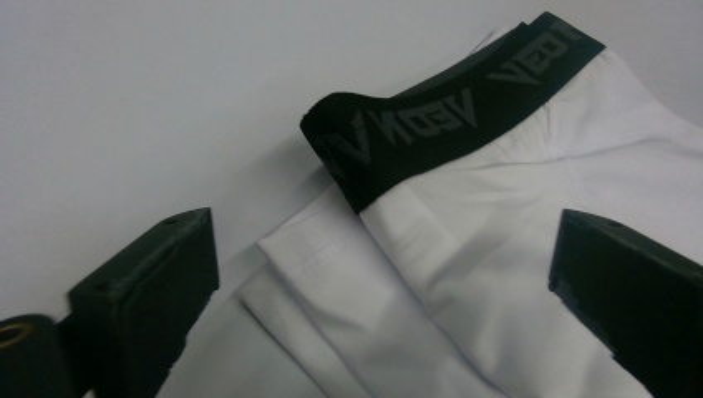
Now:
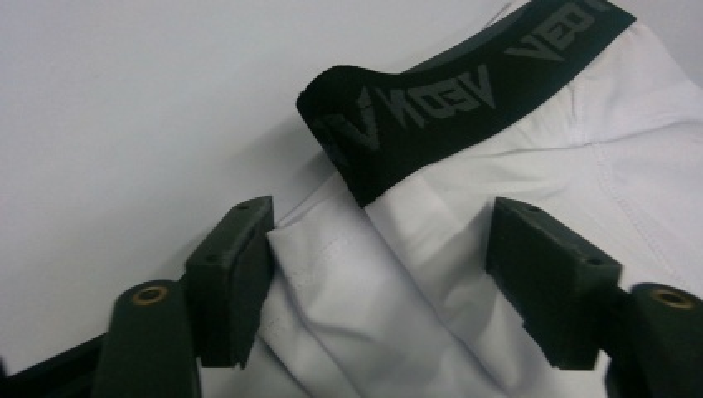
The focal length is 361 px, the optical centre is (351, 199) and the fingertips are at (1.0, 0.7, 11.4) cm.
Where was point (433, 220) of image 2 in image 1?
[419, 224]
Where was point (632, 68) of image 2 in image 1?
[603, 91]
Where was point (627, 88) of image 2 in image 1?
[598, 109]
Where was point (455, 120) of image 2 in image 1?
[439, 137]
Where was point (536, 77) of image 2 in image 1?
[515, 99]
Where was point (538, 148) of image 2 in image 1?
[515, 162]
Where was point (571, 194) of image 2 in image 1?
[544, 204]
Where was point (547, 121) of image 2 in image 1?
[525, 139]
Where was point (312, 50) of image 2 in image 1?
[315, 76]
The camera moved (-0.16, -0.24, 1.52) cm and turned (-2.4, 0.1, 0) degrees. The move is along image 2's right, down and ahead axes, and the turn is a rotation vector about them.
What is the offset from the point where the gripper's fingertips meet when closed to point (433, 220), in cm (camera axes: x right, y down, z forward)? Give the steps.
Same point in image 1: (419, 224)
Lens distortion: small
Without the rotation = (419, 224) rotated by (2.4, -0.1, 0) degrees = (418, 209)
Shift in x = 418 - 433 = -15 px
Pixels from centre = 418 - 351 = 67 px
Depth = (focal length · move right - pixels from centre · move ahead) / shift = (361 · (-0.16) - 67 · 1.52) / (-15) = (-57.76 - 101.84) / (-15) = -159.6 / (-15) = 10.6 cm
Right of the camera = (x - centre x) · depth / focal length = (433 - 351) · 10.6 / 361 = 2.4 cm
Down from the camera = (y - centre y) · depth / focal length = (220 - 199) · 10.6 / 361 = 0.6 cm
From the fingertips = (right, down, depth) - fingertips = (2.4, 0.6, 10.6) - (1.0, 0.7, 11.4) = (1.4, -0.1, -0.8) cm
Between the fingers? yes
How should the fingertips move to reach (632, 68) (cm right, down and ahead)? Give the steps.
Same point in image 1: (603, 91)
Lens distortion: small
Without the rotation = (603, 91) rotated by (2.4, -0.1, 0) degrees = (605, 74)
Shift in x = 605 - 632 = -27 px
Pixels from centre = 605 - 351 = 254 px
Depth = (focal length · move right - pixels from centre · move ahead) / shift = (361 · (-0.16) - 254 · 1.52) / (-27) = (-57.76 - 386.08) / (-27) = -443.84 / (-27) = 16.4 cm
Right of the camera = (x - centre x) · depth / focal length = (632 - 351) · 16.4 / 361 = 12.8 cm
Down from the camera = (y - centre y) · depth / focal length = (68 - 199) · 16.4 / 361 = -6.0 cm
From the fingertips = (right, down, depth) - fingertips = (12.8, -6.0, 16.4) - (1.0, 0.7, 11.4) = (11.8, -6.7, 5.0) cm
Between the fingers? no
